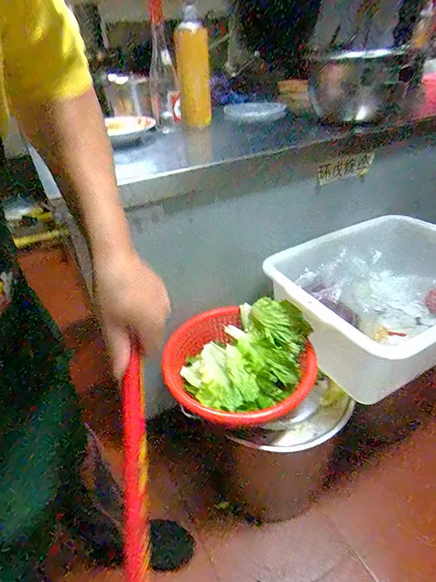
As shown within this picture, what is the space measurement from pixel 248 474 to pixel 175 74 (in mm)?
941

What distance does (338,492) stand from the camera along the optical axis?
0.796m

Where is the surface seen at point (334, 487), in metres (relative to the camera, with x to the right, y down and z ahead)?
(0.269, 0.454, 0.803)

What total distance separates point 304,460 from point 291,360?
1.026 feet

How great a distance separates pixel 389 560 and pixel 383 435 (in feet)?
0.788

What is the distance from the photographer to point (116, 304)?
1.057 ft

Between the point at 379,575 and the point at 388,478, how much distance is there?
18.4 cm

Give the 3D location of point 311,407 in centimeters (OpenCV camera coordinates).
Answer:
(18.7, 23.4, 69.8)

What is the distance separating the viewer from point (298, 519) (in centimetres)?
79.6

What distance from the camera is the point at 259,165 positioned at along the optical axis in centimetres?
75.2

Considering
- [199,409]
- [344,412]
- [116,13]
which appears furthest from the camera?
[116,13]

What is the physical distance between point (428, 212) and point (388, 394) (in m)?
0.426

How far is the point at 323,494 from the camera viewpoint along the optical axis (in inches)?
31.48

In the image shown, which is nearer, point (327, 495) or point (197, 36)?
point (197, 36)

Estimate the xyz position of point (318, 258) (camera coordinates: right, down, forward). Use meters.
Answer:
(0.227, -0.074, 0.786)

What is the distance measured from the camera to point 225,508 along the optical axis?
32.36 inches

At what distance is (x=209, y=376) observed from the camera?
707 mm

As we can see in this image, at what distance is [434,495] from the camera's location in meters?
0.732

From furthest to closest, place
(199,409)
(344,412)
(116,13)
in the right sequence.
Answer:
(116,13) → (344,412) → (199,409)

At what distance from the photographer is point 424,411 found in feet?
2.475

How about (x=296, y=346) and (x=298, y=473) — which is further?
(x=298, y=473)

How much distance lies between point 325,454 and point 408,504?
18.8cm

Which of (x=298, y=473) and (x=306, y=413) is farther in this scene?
(x=298, y=473)
